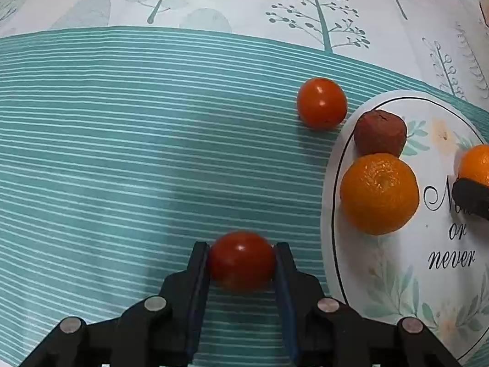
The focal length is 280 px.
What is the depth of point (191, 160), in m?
0.140
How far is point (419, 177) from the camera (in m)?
0.152
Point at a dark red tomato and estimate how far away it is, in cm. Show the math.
Pixel: (241, 258)
Edge pixels: (241, 230), (241, 291)
Apparent size = 291 − 230 = 61 px
Real size ≈ 2.5 cm
Distance from the camera = focal length × real size ÷ apparent size = 280 × 2.5 ÷ 61 = 11.5 cm
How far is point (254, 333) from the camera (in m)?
0.118
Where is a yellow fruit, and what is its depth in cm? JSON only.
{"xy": [379, 189], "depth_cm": 11.2}
